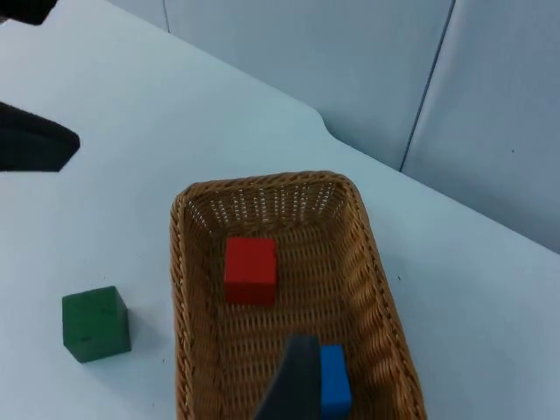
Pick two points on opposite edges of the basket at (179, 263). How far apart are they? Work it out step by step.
Actual size ≈ 19.8 cm
Edge pixels: (173, 303), (391, 294)
Size in the image = sqrt((391 - 173)^2 + (303 - 294)^2) = 218 px
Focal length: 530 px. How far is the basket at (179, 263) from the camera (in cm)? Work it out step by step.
Depth = focal length * actual size / size in the image = 530 * 19.8 / 218 = 48.1 cm
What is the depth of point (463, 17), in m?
0.502
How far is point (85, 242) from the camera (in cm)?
58.8
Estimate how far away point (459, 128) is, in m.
0.591
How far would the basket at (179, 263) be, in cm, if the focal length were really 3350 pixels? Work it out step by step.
Depth = focal length * actual size / size in the image = 3350 * 19.8 / 218 = 304.3 cm
